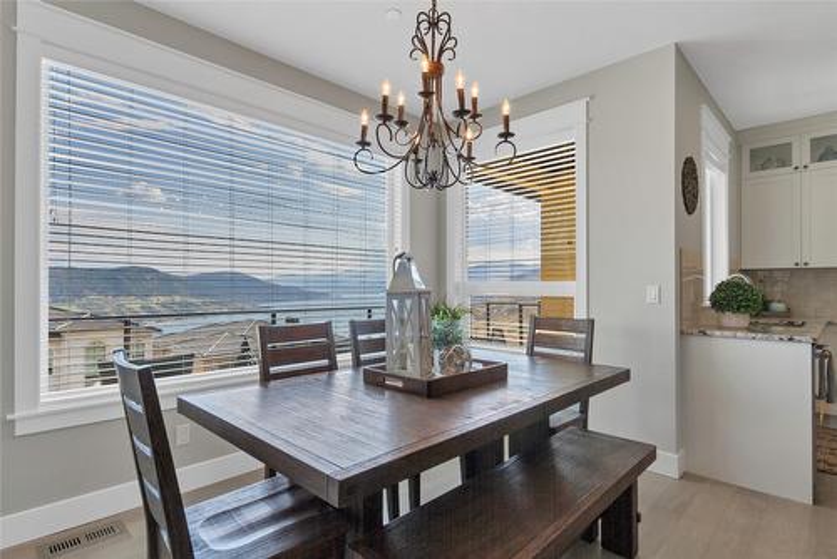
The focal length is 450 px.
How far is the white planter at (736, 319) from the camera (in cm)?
297.7
